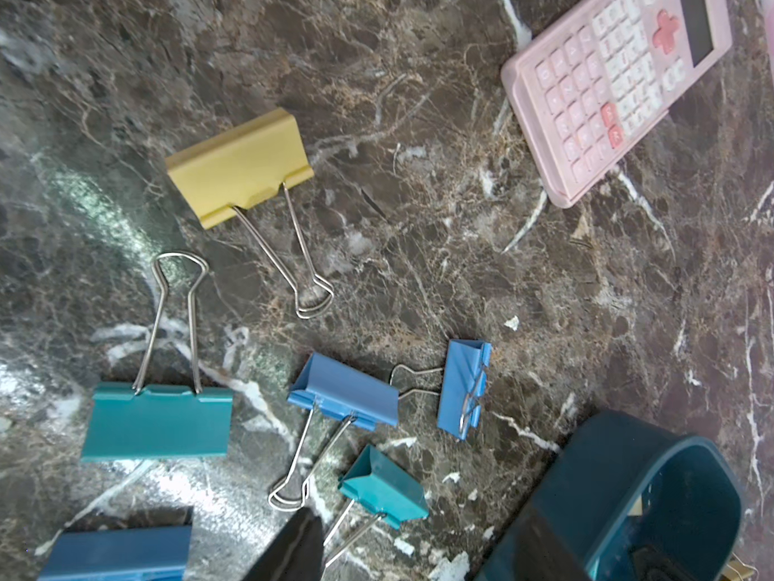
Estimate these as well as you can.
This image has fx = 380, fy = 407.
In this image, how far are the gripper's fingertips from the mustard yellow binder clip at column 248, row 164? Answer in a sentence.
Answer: Measured from the fingertips, the mustard yellow binder clip at column 248, row 164 is 13.7 cm away.
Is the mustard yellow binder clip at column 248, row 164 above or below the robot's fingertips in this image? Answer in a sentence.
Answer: In the image, the mustard yellow binder clip at column 248, row 164 is above the robot's fingertips.
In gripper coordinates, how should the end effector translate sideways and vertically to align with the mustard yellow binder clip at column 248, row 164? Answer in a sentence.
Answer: The alignment correction needed for the mustard yellow binder clip at column 248, row 164 in the gripper's own frame is 6.7 cm left and 7.0 cm up.
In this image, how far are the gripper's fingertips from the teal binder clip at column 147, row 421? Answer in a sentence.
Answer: Measured from the fingertips, the teal binder clip at column 147, row 421 is 12.6 cm away.
